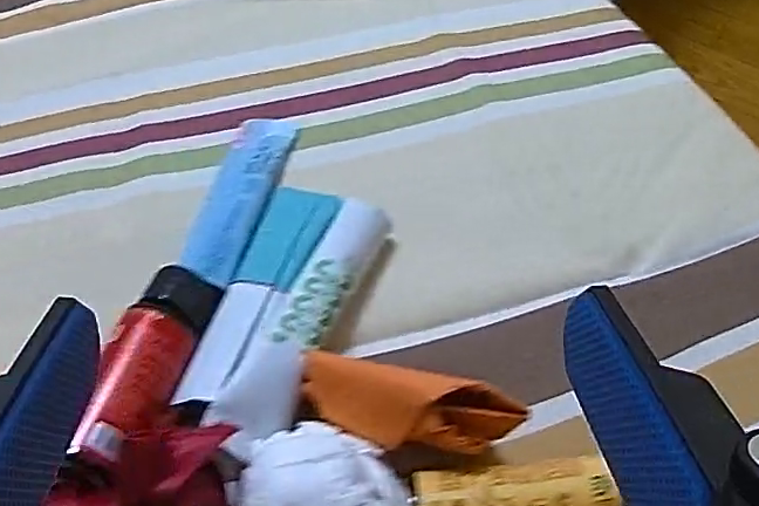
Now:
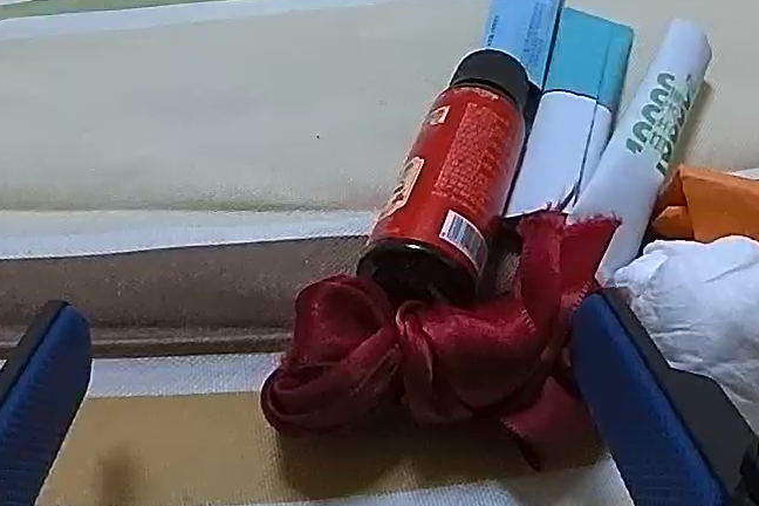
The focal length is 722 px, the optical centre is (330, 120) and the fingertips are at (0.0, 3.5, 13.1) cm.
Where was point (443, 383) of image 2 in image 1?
out of view
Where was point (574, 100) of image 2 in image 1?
[252, 290]
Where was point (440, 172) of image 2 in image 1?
[97, 383]
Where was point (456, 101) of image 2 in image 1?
[129, 322]
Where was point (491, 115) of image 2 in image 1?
[151, 334]
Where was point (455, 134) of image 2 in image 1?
[117, 347]
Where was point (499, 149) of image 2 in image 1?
[155, 355]
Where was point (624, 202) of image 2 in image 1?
[263, 389]
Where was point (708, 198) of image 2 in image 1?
[325, 379]
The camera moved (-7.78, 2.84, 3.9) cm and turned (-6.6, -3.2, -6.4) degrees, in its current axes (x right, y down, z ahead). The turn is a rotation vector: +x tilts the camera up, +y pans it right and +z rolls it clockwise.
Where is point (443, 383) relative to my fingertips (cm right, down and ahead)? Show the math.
Match in image 1: out of view, so can't triangulate
Estimated depth ≈ 11.3 cm
Right of the camera ≈ 1.9 cm
Down from the camera ≈ 4.4 cm
Offset = (right, down, depth) - fingertips = (1.9, 4.4, 11.3) - (0.0, 3.5, 13.1) = (1.9, 0.9, -1.8) cm
Between the fingers? yes
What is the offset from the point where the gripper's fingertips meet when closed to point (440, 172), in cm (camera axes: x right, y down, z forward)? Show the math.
Match in image 1: (97, 383)
Lens distortion: too large to triangulate
Estimated depth ≈ 14.2 cm
Right of the camera = (x - centre x) · depth / focal length = (440 - 330) · 14.2 / 722 = 2.2 cm
Down from the camera = (y - centre y) · depth / focal length = (172 - 120) · 14.2 / 722 = 1.0 cm
Offset = (right, down, depth) - fingertips = (2.2, 1.0, 14.2) - (0.0, 3.5, 13.1) = (2.2, -2.5, 1.1) cm
Between the fingers? no
